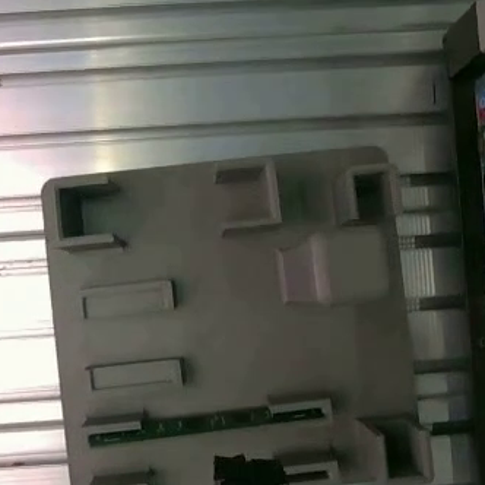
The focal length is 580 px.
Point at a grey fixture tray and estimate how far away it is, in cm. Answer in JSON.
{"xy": [231, 316], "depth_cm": 35.3}
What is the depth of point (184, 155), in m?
0.366
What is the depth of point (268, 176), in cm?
32.1
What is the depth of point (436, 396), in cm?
36.4
